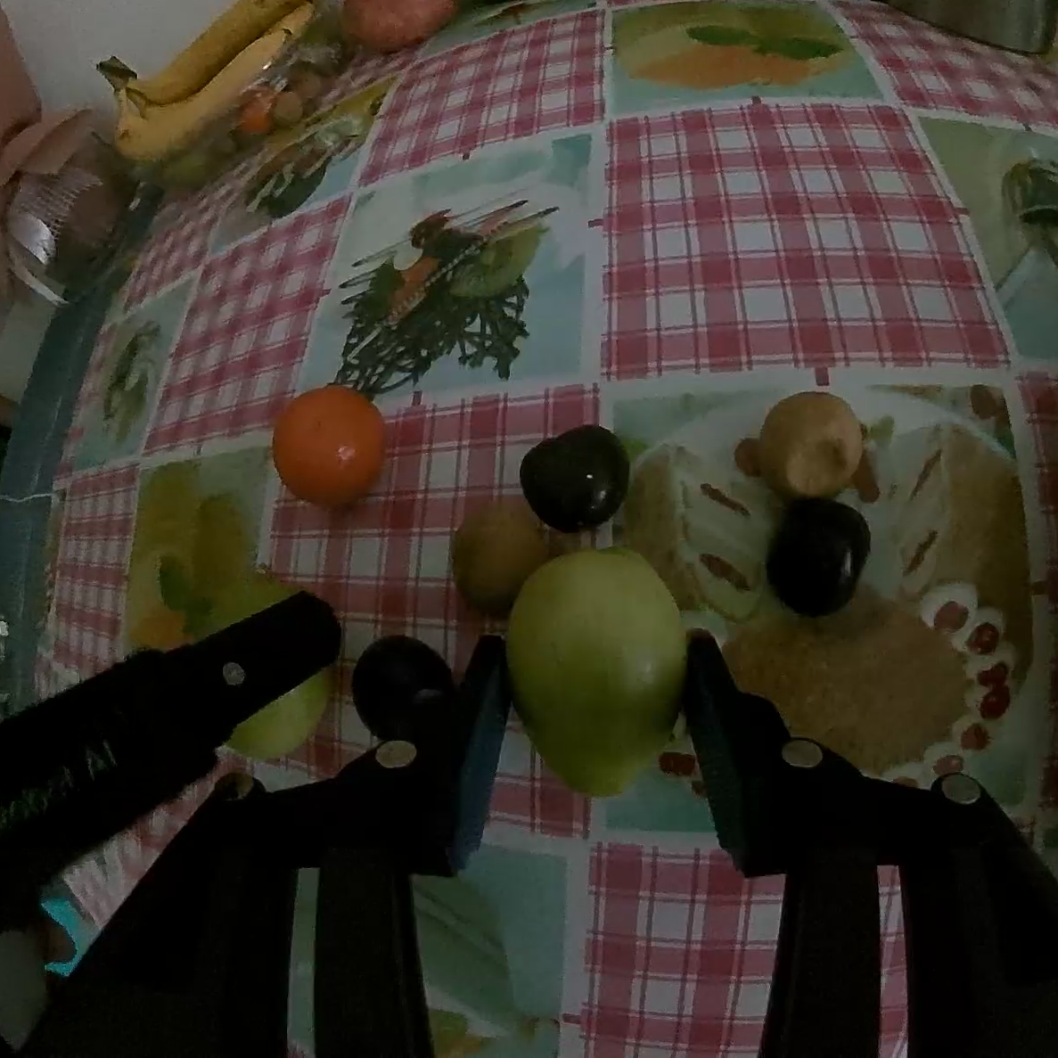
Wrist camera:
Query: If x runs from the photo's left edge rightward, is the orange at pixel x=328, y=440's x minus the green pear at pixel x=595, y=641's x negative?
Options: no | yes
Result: yes
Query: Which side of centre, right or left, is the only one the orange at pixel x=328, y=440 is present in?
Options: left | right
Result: left
